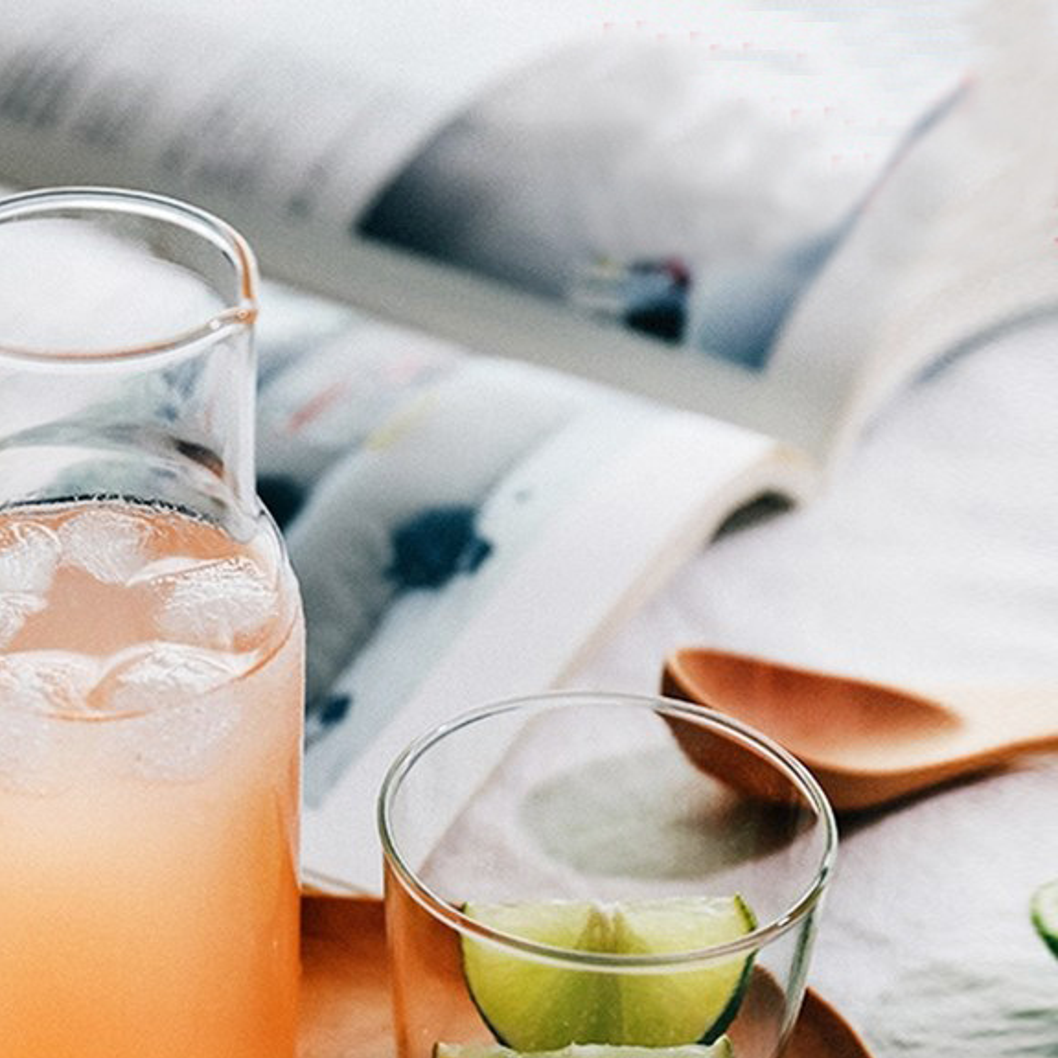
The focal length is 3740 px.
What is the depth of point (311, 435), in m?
0.892
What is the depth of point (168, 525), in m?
0.685
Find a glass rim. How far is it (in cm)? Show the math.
Location: (608, 959)
Opposite edges: (376, 812), (836, 849)
Span in pixels = √((836 − 376)² + (849 − 812)²) = 461 px
True span ≈ 8.7 cm
Depth = focal length × true span ÷ span in pixels = 3740 × 8.7 ÷ 461 = 70.6 cm
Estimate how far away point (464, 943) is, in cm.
67.6
